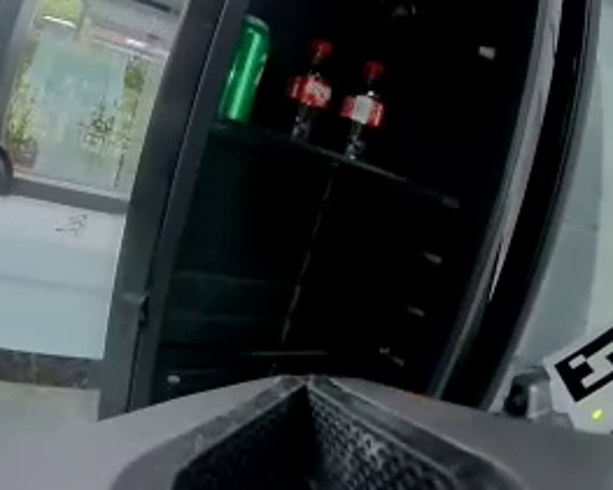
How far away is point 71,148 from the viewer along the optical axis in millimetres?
852

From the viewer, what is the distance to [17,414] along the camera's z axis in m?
0.622

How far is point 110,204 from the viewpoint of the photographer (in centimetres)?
92.6

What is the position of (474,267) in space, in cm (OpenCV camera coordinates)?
(19.0, 2.7, 37.9)

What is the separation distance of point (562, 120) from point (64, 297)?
0.923 m

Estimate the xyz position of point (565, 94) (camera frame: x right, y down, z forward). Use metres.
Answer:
(0.291, -0.163, 0.321)

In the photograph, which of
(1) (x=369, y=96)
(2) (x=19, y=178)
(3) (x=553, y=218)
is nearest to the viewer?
(3) (x=553, y=218)

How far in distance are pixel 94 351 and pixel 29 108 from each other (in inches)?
25.90

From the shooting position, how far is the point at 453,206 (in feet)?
1.311

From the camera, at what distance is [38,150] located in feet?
2.632

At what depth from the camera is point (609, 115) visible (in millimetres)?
578

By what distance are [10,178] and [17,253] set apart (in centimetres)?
28.6

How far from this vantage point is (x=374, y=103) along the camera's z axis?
43.6cm

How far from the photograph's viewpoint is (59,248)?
0.644m

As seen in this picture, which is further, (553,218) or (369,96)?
(369,96)

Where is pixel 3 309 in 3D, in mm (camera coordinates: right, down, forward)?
(-649, 151, 618)

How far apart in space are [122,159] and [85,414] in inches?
27.02

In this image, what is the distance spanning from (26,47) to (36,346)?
0.748m

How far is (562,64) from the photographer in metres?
0.316

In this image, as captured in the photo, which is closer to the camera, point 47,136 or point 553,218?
point 553,218

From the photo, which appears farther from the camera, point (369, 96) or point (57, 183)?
point (57, 183)

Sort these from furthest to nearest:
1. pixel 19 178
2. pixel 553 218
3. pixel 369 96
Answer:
1. pixel 19 178
2. pixel 369 96
3. pixel 553 218

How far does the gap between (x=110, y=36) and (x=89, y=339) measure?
80.2 centimetres
